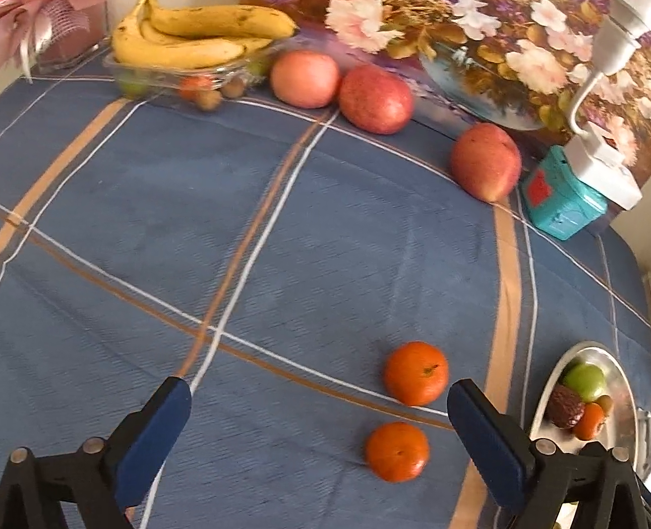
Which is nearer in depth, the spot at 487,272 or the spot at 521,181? The spot at 487,272 is closer to the camera.
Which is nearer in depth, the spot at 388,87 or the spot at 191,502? The spot at 191,502 is closest.
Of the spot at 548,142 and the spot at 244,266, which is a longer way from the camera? the spot at 548,142
